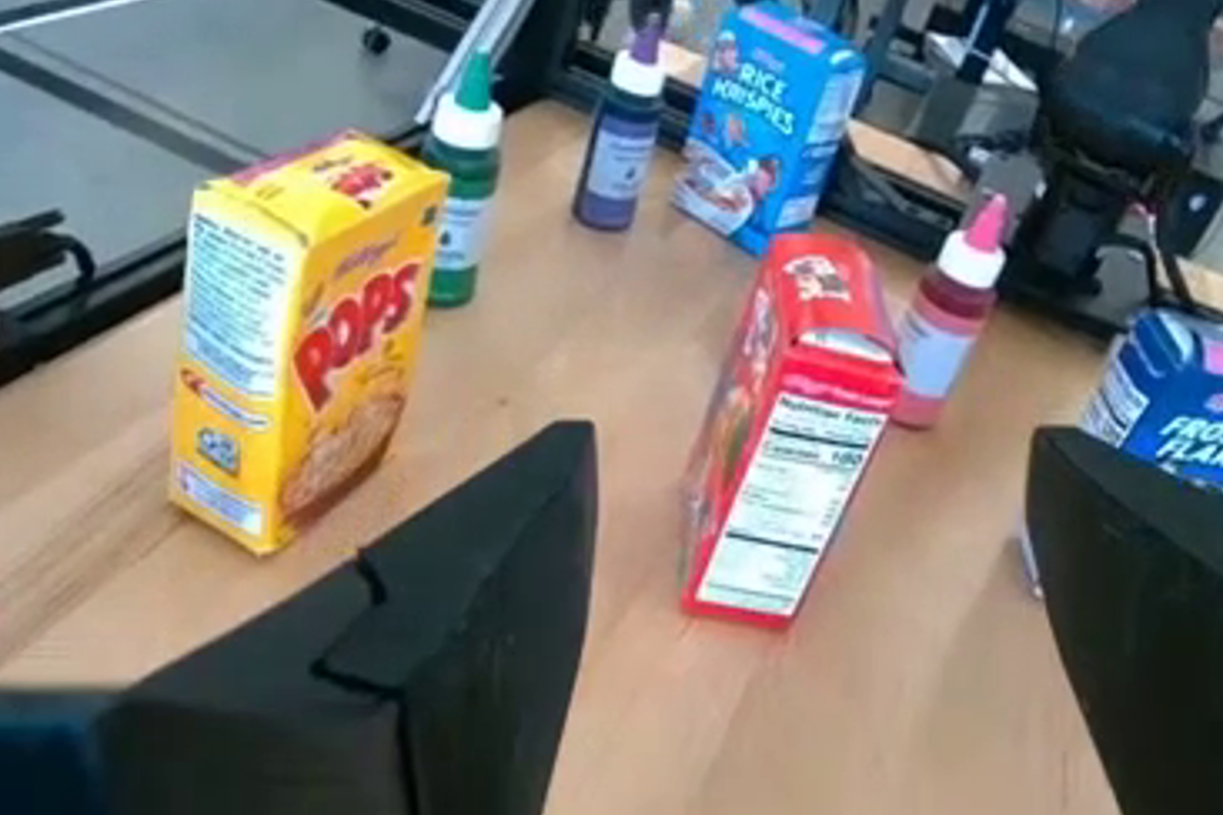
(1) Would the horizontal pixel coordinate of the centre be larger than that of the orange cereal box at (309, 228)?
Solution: Yes
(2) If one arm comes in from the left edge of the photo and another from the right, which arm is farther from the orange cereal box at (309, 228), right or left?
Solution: Right
